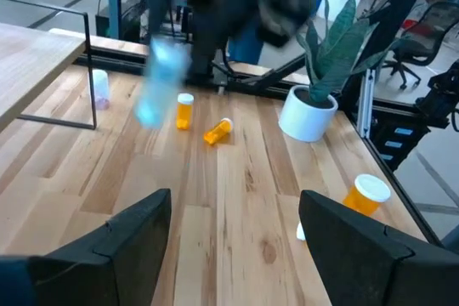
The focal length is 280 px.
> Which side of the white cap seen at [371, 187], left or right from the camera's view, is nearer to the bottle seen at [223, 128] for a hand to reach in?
left
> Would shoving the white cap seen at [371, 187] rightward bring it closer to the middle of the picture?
no
